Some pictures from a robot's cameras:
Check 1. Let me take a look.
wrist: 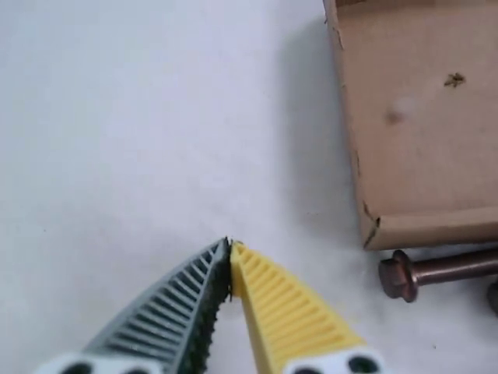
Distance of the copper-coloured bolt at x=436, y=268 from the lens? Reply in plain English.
The distance between the camera and the copper-coloured bolt at x=436, y=268 comes out to 13.5 cm.
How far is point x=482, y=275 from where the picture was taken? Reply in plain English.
Point x=482, y=275 has a depth from the camera of 13.6 cm.
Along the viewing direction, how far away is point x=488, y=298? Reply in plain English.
The image puts point x=488, y=298 at a depth of 13.4 cm.
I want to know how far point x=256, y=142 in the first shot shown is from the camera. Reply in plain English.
The estimated depth of point x=256, y=142 in the first shot shown from the camera is 17.5 cm.
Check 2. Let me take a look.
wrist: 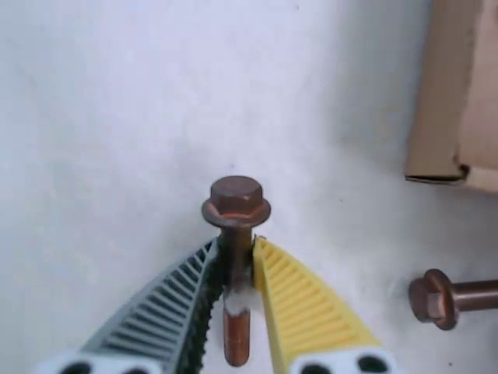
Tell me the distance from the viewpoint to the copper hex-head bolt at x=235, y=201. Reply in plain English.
Measured from the camera, the copper hex-head bolt at x=235, y=201 is 10.2 cm away.
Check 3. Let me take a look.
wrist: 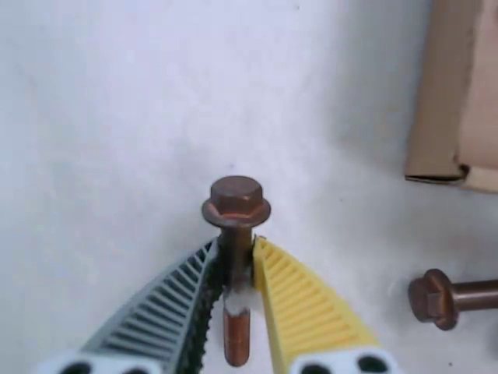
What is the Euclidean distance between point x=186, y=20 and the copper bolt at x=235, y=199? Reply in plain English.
Point x=186, y=20 and the copper bolt at x=235, y=199 sit about 7.4 cm from each other.
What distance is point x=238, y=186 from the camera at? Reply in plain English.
Point x=238, y=186 sits 10.6 cm from the camera.
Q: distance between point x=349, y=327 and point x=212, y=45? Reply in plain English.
The straight-line distance between point x=349, y=327 and point x=212, y=45 is 10.4 cm.
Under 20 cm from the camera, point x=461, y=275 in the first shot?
yep
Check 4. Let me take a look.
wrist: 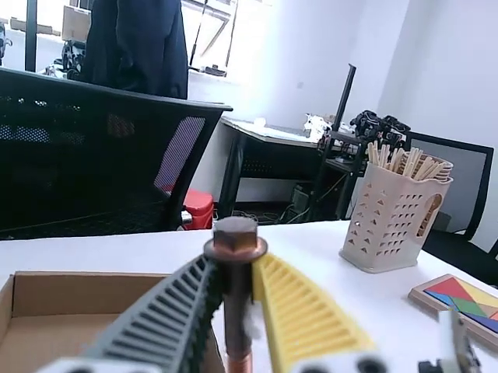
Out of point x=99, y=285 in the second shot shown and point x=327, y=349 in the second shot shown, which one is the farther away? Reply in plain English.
Out of point x=99, y=285 in the second shot shown and point x=327, y=349 in the second shot shown, the one further from the camera is point x=99, y=285 in the second shot shown.
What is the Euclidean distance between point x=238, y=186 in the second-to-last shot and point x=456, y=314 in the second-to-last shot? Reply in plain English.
As the crow flies, point x=238, y=186 in the second-to-last shot to point x=456, y=314 in the second-to-last shot is 8.7 cm.
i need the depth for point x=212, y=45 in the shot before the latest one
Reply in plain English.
The distance between the camera and point x=212, y=45 in the shot before the latest one comes out to 13.2 cm.
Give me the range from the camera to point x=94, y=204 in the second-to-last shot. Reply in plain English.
Point x=94, y=204 in the second-to-last shot has a depth from the camera of 13.6 cm.
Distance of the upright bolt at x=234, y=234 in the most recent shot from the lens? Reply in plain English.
The upright bolt at x=234, y=234 in the most recent shot has a depth from the camera of 11.5 cm.
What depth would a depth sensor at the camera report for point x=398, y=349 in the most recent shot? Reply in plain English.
In camera coordinates, point x=398, y=349 in the most recent shot has a depth of 37.5 cm.
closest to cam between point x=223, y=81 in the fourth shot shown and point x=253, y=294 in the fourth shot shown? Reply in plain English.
Looking at point x=223, y=81 in the fourth shot shown and point x=253, y=294 in the fourth shot shown, what sits nearer the lens is point x=253, y=294 in the fourth shot shown.
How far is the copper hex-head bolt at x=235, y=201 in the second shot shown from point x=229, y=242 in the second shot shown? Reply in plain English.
From the copper hex-head bolt at x=235, y=201 in the second shot shown to point x=229, y=242 in the second shot shown it is 1.9 cm.
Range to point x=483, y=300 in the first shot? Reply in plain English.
Seen from the camera, point x=483, y=300 in the first shot lies at a depth of 13.7 cm.
